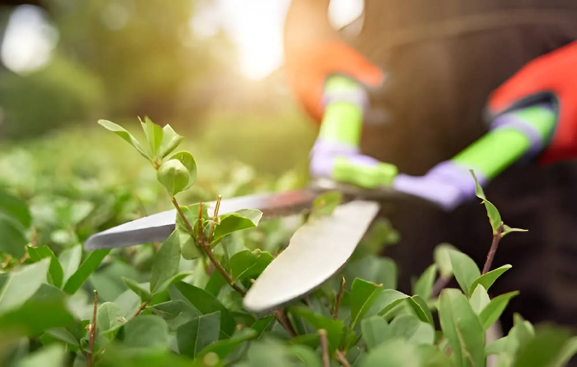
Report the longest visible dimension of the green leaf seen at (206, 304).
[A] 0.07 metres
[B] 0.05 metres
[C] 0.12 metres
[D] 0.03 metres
[B]
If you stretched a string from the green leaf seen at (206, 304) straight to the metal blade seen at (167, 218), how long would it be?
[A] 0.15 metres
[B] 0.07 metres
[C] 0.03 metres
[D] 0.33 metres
[B]
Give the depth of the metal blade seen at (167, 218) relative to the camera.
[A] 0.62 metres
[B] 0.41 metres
[B]
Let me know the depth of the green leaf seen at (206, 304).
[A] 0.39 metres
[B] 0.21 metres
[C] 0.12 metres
[A]
